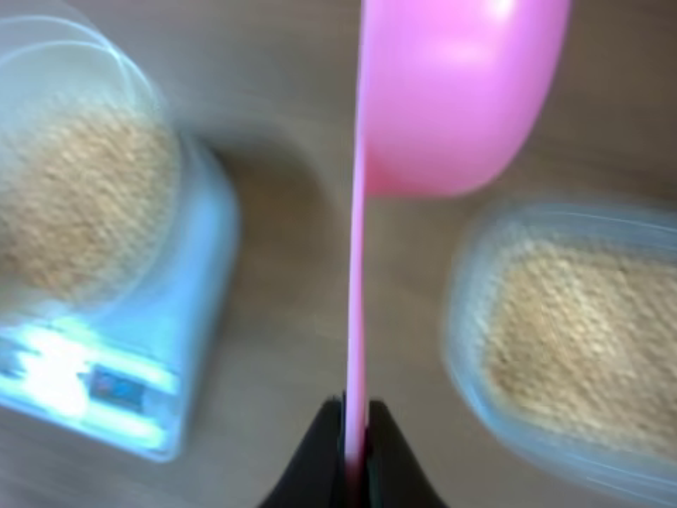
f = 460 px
Query: Compute the depth of the surface at (326, 82) in camera coordinates.
A. 55 cm
B. 32 cm
Result: B.
Query: Let me know whether the surface at (295, 445) is farther from the camera than 40 cm.
A. No
B. Yes
Result: A.
Query: Now find how far the surface at (322, 164) is from the surface at (657, 473).
A. 26 cm
B. 7 cm
C. 50 cm
D. 14 cm
Result: A.
Query: What is the direct line distance between the surface at (41, 394) and the surface at (453, 244)?
A. 29 cm
B. 17 cm
Result: A.
Query: From this vantage point, how far off is the surface at (657, 473)?
A. 13 cm
B. 7 cm
C. 23 cm
D. 4 cm
Result: C.
Query: How far off is the surface at (322, 164) from whoever took this picture?
A. 32 cm
B. 15 cm
C. 67 cm
Result: A.
Query: What distance is the surface at (106, 167) from the camera at?
A. 28 cm
B. 17 cm
C. 10 cm
Result: A.
